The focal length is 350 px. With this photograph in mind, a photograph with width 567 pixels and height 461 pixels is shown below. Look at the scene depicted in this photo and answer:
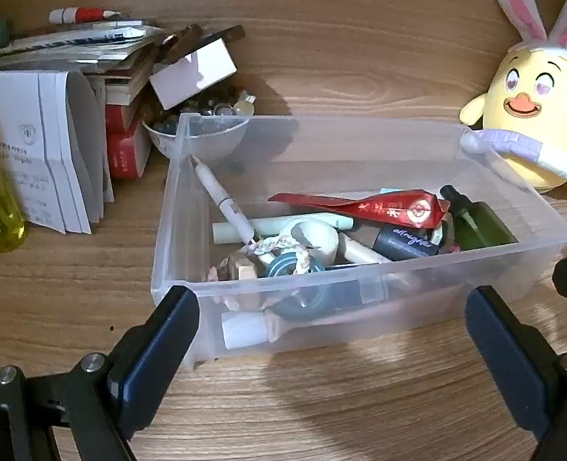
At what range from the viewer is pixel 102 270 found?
23.3 cm

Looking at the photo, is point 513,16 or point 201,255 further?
point 513,16

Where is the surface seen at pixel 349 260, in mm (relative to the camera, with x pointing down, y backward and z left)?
(22, -241, -46)

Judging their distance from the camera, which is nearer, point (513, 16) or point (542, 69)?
point (542, 69)

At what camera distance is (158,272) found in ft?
0.455

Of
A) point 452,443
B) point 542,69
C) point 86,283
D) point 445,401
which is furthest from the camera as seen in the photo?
point 542,69

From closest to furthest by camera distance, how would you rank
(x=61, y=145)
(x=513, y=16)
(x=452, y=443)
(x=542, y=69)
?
1. (x=452, y=443)
2. (x=61, y=145)
3. (x=542, y=69)
4. (x=513, y=16)

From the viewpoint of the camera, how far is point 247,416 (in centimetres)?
17.0

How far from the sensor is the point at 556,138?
0.886ft

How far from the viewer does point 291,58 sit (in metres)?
0.343

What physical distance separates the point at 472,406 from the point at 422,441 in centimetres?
4.1

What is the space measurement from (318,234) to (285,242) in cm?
2.9

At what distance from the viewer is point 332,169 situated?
0.990 feet

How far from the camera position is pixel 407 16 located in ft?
1.045

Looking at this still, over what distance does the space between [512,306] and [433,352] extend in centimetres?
8.6

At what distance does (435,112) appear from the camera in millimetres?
409

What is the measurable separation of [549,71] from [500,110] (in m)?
0.078

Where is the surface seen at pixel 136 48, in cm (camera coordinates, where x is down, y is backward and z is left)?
(-12.6, -21.2, 11.1)

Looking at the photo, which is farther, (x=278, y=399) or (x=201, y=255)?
(x=201, y=255)

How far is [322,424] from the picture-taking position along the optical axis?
16.8cm

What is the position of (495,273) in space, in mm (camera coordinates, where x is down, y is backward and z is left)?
(30, -185, -129)

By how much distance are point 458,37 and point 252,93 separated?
261 millimetres

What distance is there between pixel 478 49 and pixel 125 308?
1.536ft
